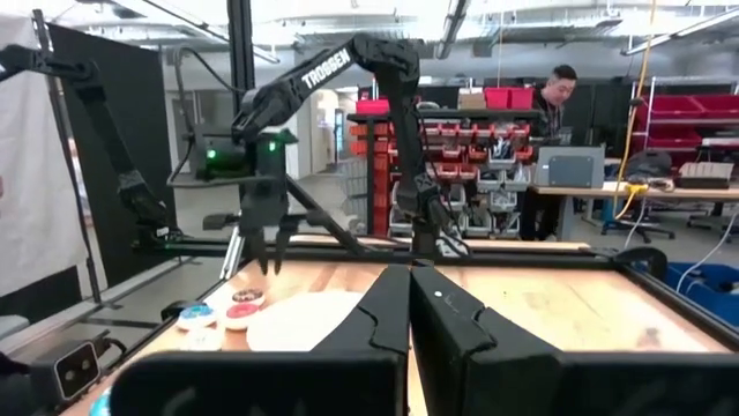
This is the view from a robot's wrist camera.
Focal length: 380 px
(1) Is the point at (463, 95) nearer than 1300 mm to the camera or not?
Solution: no
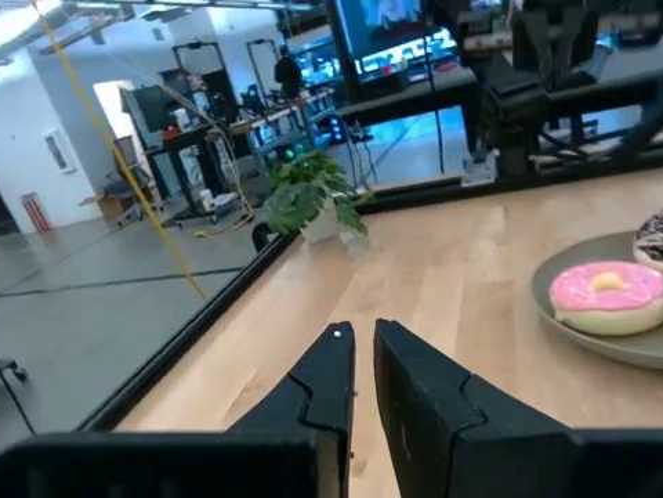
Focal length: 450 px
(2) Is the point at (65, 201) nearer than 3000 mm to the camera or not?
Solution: no
